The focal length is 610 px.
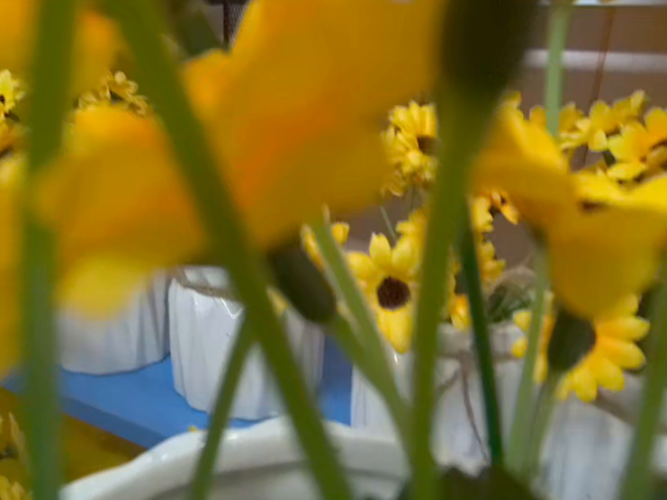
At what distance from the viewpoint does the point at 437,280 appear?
0.202 ft

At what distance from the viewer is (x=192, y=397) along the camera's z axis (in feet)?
1.120

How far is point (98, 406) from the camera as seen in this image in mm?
341

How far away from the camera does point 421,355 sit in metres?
0.062

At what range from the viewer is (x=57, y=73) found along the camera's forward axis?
5.4cm

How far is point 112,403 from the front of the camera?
1.131 ft
